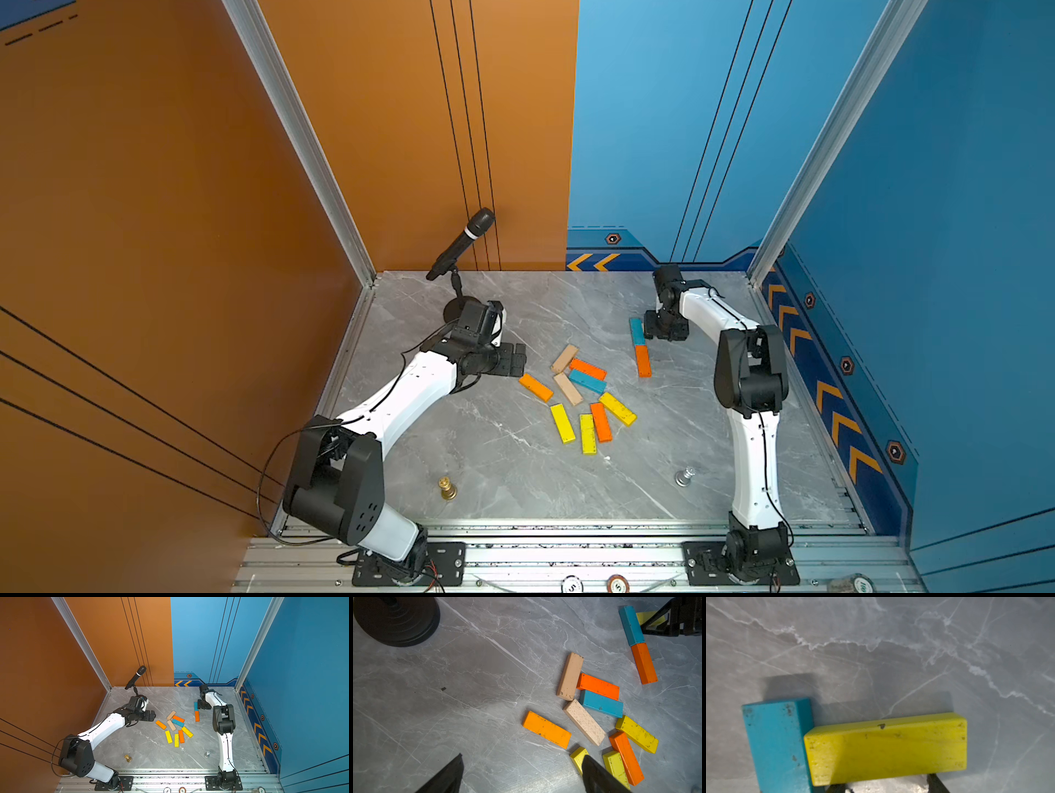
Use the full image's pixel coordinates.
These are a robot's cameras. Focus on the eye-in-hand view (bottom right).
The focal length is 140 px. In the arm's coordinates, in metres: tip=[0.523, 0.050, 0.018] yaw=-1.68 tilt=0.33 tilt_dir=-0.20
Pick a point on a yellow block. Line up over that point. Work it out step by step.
Yellow block: at (887, 749)
Where the gripper would land: (888, 778)
Offset right in the image ≈ -0.002 m
Offset up in the image ≈ 0.027 m
Image right, in the arm's axes = (cos(yaw), sin(yaw)) = (cos(-1.68), sin(-1.68)) = (-0.109, -0.994)
Image up, in the arm's axes = (-sin(yaw), cos(yaw)) = (0.994, -0.109)
Move = offset right × image right + offset up × image up = -0.002 × (-0.109, -0.994) + 0.027 × (0.994, -0.109) = (0.027, -0.001) m
Goal = tip + move = (0.523, 0.050) + (0.027, -0.001) = (0.550, 0.049) m
Distance to move = √(0.027² + (-0.001)²) = 0.027 m
Lined up to begin with (within 0.02 m)? 0.027 ≥ 0.02, so no
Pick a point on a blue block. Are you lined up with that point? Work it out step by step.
Blue block: at (776, 749)
Where the gripper would land: (888, 778)
Offset right in the image ≈ -0.062 m
Offset up in the image ≈ 0.026 m
Image right, in the arm's axes = (cos(yaw), sin(yaw)) = (cos(-1.68), sin(-1.68)) = (-0.109, -0.994)
Image up, in the arm's axes = (-sin(yaw), cos(yaw)) = (0.994, -0.109)
Move = offset right × image right + offset up × image up = -0.062 × (-0.109, -0.994) + 0.026 × (0.994, -0.109) = (0.033, 0.059) m
Goal = tip + move = (0.523, 0.050) + (0.033, 0.059) = (0.556, 0.109) m
Distance to move = √(0.033² + 0.059²) = 0.068 m
Lined up (within 0.02 m)? 0.068 ≥ 0.02, so no
